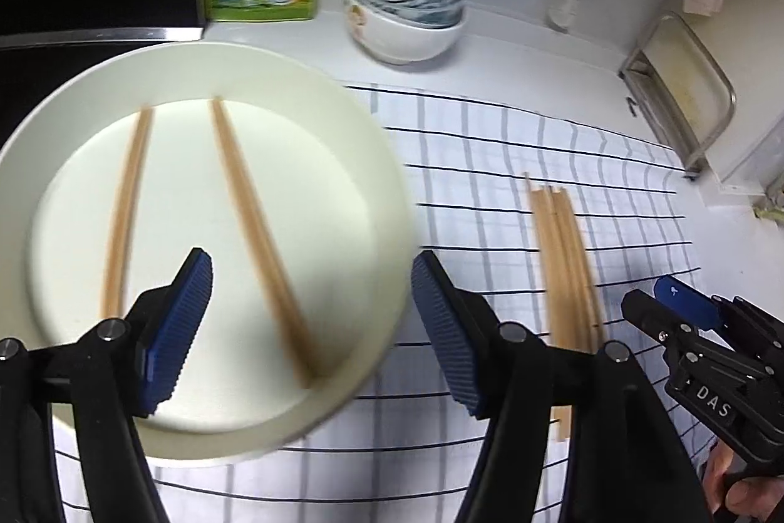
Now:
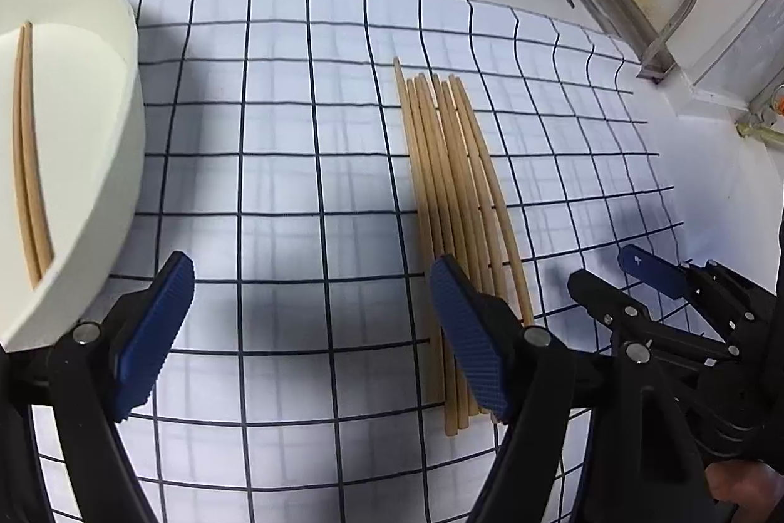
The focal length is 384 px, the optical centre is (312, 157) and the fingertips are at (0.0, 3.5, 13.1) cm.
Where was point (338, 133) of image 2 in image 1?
[492, 232]
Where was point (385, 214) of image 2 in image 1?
[524, 293]
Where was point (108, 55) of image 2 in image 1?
[320, 150]
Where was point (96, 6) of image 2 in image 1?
[310, 101]
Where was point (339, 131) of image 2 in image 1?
[493, 231]
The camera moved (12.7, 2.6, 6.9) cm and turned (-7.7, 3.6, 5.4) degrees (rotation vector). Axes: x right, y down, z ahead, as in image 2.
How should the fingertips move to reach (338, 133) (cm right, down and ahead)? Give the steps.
Match in image 1: (492, 232)
Lens distortion: too large to triangulate
Estimated depth: about 24.9 cm
Right of the camera = (x - centre x) * depth / focal length = (338 - 312) * 24.9 / 384 = 1.7 cm
Down from the camera = (y - centre y) * depth / focal length = (133 - 157) * 24.9 / 384 = -1.6 cm
Offset = (right, down, depth) - fingertips = (1.7, -1.6, 24.9) - (0.0, 3.5, 13.1) = (1.7, -5.1, 11.8) cm
Between the fingers? no
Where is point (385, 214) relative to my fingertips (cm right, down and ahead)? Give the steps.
Match in image 1: (524, 293)
Lens distortion: too large to triangulate
Estimated depth: about 22.5 cm
Right of the camera = (x - centre x) * depth / focal length = (385 - 312) * 22.5 / 384 = 4.3 cm
Down from the camera = (y - centre y) * depth / focal length = (214 - 157) * 22.5 / 384 = 3.3 cm
Offset = (right, down, depth) - fingertips = (4.3, 3.3, 22.5) - (0.0, 3.5, 13.1) = (4.3, -0.2, 9.4) cm
Between the fingers? no
